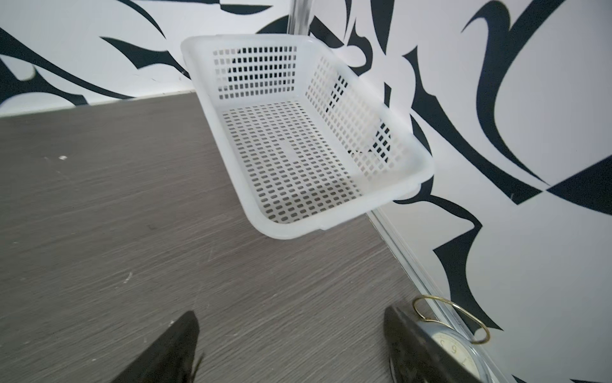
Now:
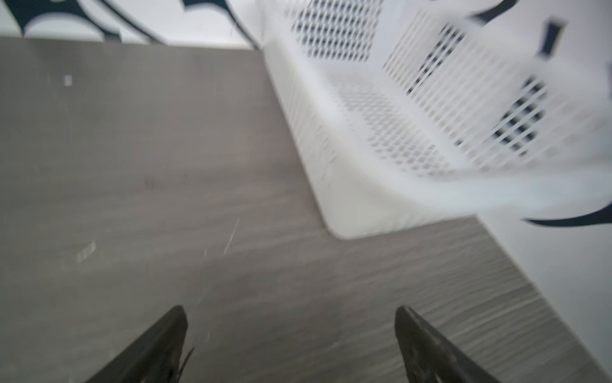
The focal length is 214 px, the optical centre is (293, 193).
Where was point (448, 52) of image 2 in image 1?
[341, 92]
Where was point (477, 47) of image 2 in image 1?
[355, 92]
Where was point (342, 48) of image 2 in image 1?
[268, 86]
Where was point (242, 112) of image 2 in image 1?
[202, 158]
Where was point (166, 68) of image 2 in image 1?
[136, 129]
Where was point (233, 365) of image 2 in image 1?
[223, 314]
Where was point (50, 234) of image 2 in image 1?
[102, 272]
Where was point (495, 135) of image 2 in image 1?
[369, 151]
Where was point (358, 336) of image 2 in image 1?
[287, 288]
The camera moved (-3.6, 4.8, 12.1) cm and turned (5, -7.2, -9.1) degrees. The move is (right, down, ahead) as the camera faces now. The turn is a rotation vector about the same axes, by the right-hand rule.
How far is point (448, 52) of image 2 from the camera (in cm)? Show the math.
Match in image 1: (341, 92)
Lens distortion: small, but non-square pixels can throw off triangulation
Estimated depth ≈ 27.4 cm
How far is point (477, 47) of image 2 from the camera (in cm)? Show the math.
Match in image 1: (355, 92)
Lens distortion: small, but non-square pixels can throw off triangulation
Estimated depth ≈ 24.6 cm
